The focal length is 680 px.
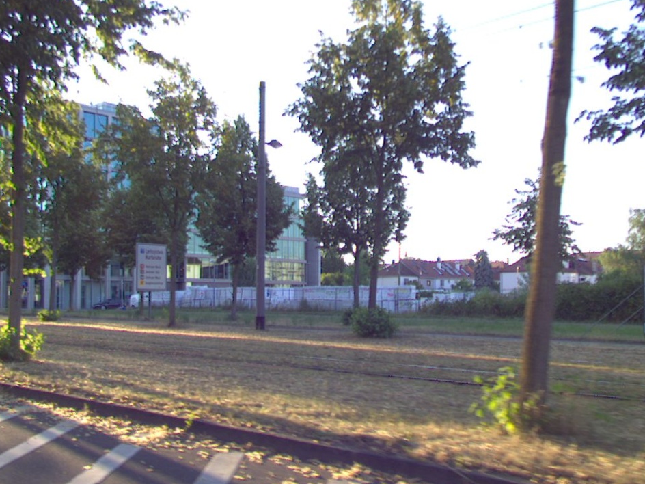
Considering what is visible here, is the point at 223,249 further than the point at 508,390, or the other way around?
the point at 223,249

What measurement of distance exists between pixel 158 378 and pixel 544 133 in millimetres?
6691

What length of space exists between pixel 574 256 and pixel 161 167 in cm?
1731

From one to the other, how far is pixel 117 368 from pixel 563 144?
8.71 m

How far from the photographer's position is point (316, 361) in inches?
538

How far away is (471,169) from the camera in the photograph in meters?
21.8

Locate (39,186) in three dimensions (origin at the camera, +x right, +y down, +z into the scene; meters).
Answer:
(-13.39, -2.52, 32.19)

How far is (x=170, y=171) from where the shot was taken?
1015 inches

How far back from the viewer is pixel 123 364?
501 inches

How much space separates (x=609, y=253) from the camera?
76.3m

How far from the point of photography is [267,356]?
14.8m

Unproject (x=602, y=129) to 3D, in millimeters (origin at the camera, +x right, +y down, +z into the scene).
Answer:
(6222, -2416, 15386)

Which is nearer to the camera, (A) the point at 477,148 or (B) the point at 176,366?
(B) the point at 176,366

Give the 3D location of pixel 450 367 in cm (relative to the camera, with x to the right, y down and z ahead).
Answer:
(230, 219, 1218)

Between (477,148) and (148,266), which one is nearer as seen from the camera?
(477,148)

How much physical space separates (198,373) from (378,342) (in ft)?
32.1

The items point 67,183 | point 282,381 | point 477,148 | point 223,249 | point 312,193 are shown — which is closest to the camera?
point 282,381

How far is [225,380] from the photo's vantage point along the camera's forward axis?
10.4 m

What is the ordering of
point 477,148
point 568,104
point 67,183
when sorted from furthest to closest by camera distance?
point 67,183 → point 477,148 → point 568,104

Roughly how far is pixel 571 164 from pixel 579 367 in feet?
25.2

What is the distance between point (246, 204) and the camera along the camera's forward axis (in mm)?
40826

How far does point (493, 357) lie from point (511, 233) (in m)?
17.0

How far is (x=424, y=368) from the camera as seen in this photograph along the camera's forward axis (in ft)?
40.3
